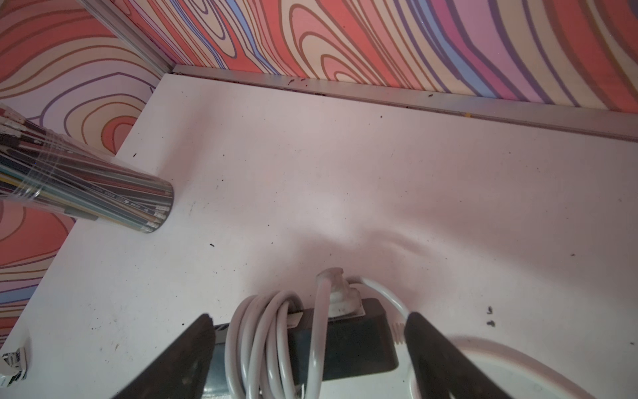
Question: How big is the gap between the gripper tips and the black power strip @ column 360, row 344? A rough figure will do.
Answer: 7 cm.

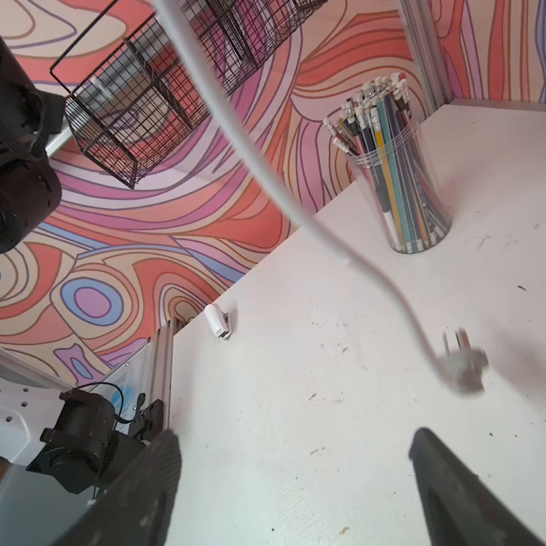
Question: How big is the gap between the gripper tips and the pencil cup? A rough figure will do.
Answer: 31 cm.

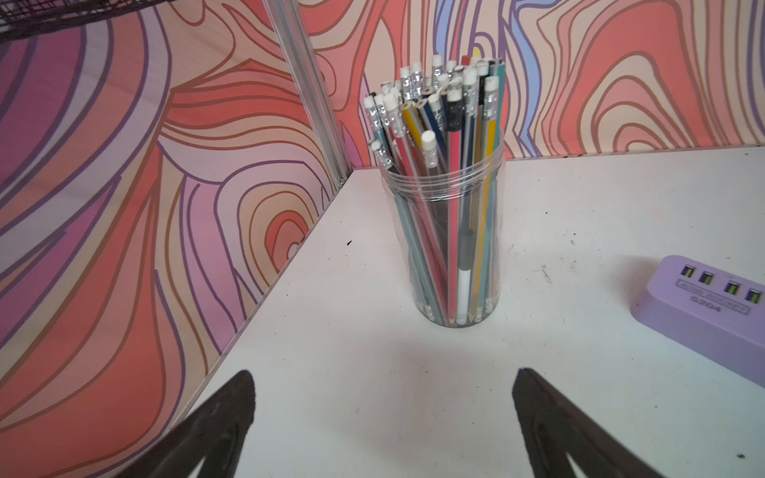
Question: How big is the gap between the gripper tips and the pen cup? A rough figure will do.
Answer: 10 cm.

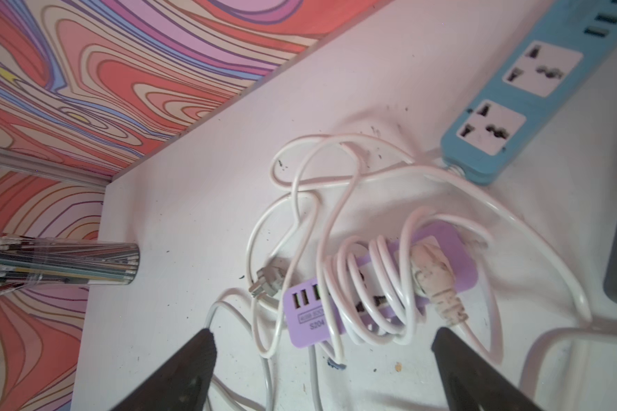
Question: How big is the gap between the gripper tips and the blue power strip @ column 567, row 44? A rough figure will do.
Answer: 26 cm.

